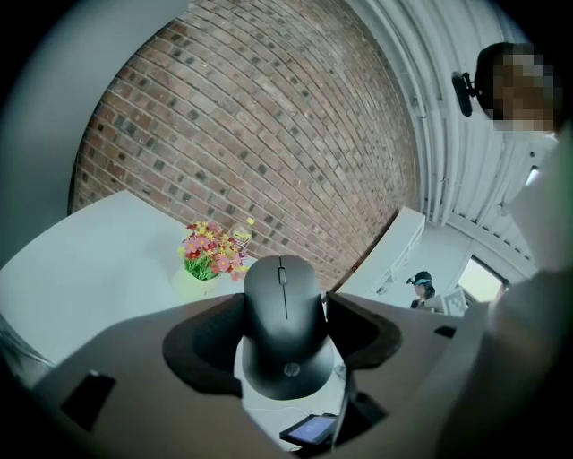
[request] what depth is the black computer mouse at column 285, row 324 at
I need it in centimeters. No need to be exact. Reply in plain English.
[reply] About 8 centimetres from the camera.
[request] What's the distance to the spot at pixel column 257, row 306 from the camera position? I need it in centimeters. No need to be exact. Reply in plain English.
[reply] The spot at pixel column 257, row 306 sits about 9 centimetres away.
[request] Figure out whether the spot at pixel column 337, row 111 or the spot at pixel column 199, row 116 is nearer the camera. Reply in plain English.
[reply] The spot at pixel column 199, row 116 sits closer.
[request] Quick sanity check: the spot at pixel column 351, row 168 more than 100 centimetres out from the camera? True or false?
[reply] False.
[request] The spot at pixel column 372, row 138 is how far from the camera? I need it in centimeters. No need to be exact. Reply in plain English.
[reply] It's 74 centimetres away.
[request] Is the gap between the camera and the spot at pixel column 231, row 143 smaller than 100 centimetres? True or false?
[reply] True.
